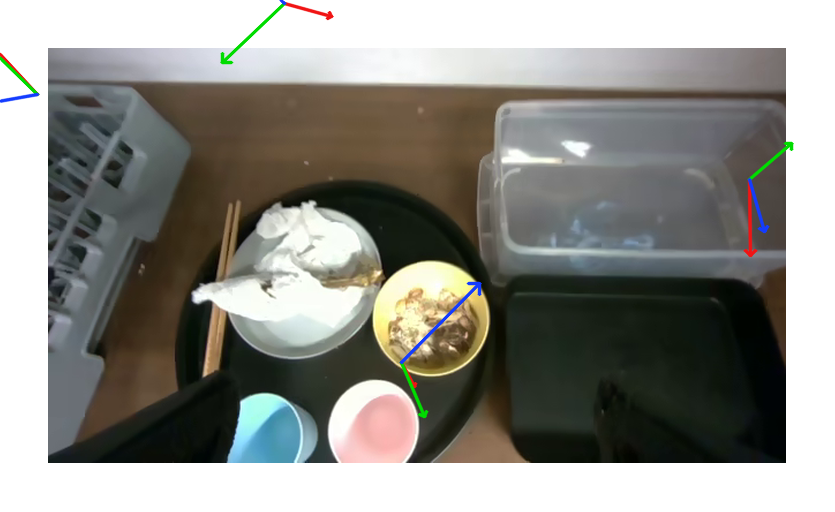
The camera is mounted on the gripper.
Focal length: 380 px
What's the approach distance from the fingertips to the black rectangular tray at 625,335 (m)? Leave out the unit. 0.272
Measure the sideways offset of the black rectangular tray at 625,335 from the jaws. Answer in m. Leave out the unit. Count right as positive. 0.235
